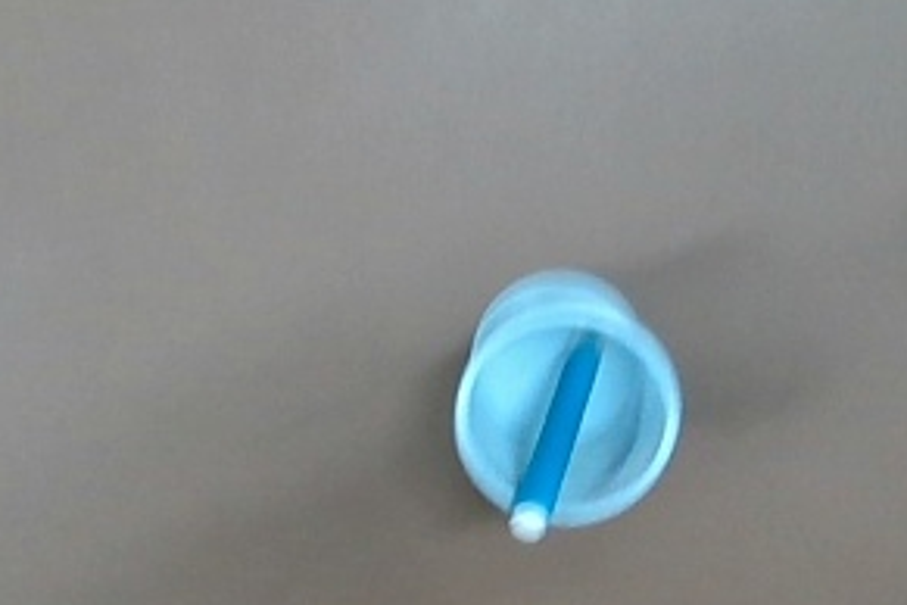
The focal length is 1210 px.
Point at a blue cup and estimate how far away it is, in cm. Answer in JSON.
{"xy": [562, 357], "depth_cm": 57.1}
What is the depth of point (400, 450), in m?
0.606
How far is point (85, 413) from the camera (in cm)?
62.0
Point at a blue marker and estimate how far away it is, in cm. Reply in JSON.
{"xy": [540, 484], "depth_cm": 49.8}
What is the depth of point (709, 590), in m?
0.604
